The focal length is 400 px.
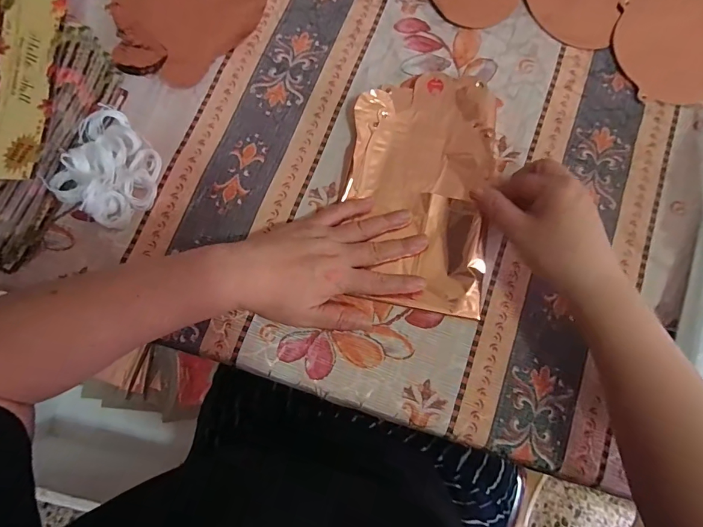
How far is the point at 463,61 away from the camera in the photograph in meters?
0.405

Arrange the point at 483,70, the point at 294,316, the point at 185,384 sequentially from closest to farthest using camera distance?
the point at 294,316
the point at 483,70
the point at 185,384

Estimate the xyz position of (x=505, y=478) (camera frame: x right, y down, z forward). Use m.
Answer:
(0.185, 0.258, 0.482)

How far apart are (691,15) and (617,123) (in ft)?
0.485

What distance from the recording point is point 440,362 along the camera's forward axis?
0.343 meters

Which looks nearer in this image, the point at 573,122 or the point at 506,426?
the point at 506,426

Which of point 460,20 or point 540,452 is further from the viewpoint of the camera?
point 460,20

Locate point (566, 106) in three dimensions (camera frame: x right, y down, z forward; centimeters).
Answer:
(21.2, -15.4, 39.5)

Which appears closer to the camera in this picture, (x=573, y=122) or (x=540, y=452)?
(x=540, y=452)

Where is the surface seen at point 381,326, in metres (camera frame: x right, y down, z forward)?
(0.026, 0.055, 0.349)

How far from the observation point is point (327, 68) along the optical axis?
40.2 centimetres

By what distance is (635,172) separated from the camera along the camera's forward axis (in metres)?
0.382

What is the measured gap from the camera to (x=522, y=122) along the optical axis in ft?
1.283

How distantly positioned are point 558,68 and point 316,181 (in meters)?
0.269

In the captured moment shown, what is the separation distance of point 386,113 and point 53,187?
11.91 inches

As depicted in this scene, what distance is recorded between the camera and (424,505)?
402mm

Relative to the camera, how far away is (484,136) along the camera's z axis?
0.373 metres

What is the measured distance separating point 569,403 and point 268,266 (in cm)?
27.4

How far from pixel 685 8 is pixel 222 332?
1.839 ft

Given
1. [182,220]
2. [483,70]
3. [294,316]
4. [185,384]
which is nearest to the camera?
[294,316]

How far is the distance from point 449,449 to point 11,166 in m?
0.519

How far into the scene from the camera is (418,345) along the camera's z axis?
34.6 cm

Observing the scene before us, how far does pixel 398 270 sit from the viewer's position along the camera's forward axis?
0.359m
